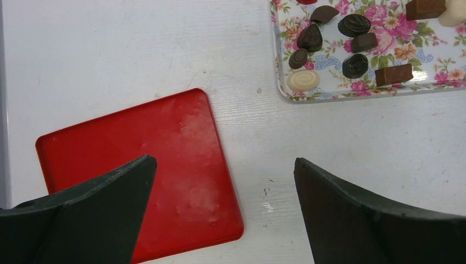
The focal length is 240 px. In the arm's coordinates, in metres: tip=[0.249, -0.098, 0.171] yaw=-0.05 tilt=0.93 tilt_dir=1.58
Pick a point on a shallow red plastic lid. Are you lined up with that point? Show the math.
Shallow red plastic lid: pixel (165, 128)
Going straight down, the gripper lands at: (238, 153)
Gap right in the image ≈ -0.099 m
Gap up in the image ≈ 0.032 m
Image right, in the arm's axes = (cos(yaw), sin(yaw)) = (cos(-0.05), sin(-0.05)) = (0.999, -0.050)
Image up, in the arm's axes = (-sin(yaw), cos(yaw)) = (0.050, 0.999)
Move = gap right · image right + gap up · image up = -0.099 · (0.999, -0.050) + 0.032 · (0.050, 0.999) = (-0.097, 0.037) m
New position = tip + move = (0.249, -0.098) + (-0.097, 0.037) = (0.152, -0.061) m
Length of the move = √((-0.097)² + 0.037²) = 0.104 m
Lined up (within 0.02 m)? 0.104 ≥ 0.02, so no
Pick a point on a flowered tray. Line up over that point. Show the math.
Flowered tray: pixel (424, 44)
Going straight down, the gripper lands at: (238, 153)
Gap right in the image ≈ 0.227 m
Gap up in the image ≈ 0.133 m
Image right, in the arm's axes = (cos(yaw), sin(yaw)) = (cos(-0.05), sin(-0.05)) = (0.999, -0.050)
Image up, in the arm's axes = (-sin(yaw), cos(yaw)) = (0.050, 0.999)
Move = gap right · image right + gap up · image up = 0.227 · (0.999, -0.050) + 0.133 · (0.050, 0.999) = (0.233, 0.122) m
New position = tip + move = (0.249, -0.098) + (0.233, 0.122) = (0.482, 0.024) m
Length of the move = √(0.233² + 0.122²) = 0.263 m
Lined up already (within 0.02 m)? 0.263 ≥ 0.02, so no
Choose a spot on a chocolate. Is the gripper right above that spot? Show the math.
Chocolate: pixel (355, 23)
Going straight down, the gripper lands at: (238, 153)
Gap right in the image ≈ 0.140 m
Gap up in the image ≈ 0.156 m
Image right, in the arm's axes = (cos(yaw), sin(yaw)) = (cos(-0.05), sin(-0.05)) = (0.999, -0.050)
Image up, in the arm's axes = (-sin(yaw), cos(yaw)) = (0.050, 0.999)
Move = gap right · image right + gap up · image up = 0.140 · (0.999, -0.050) + 0.156 · (0.050, 0.999) = (0.148, 0.149) m
New position = tip + move = (0.249, -0.098) + (0.148, 0.149) = (0.397, 0.051) m
Length of the move = √(0.148² + 0.149²) = 0.210 m
Lined up (within 0.02 m)? 0.210 ≥ 0.02, so no
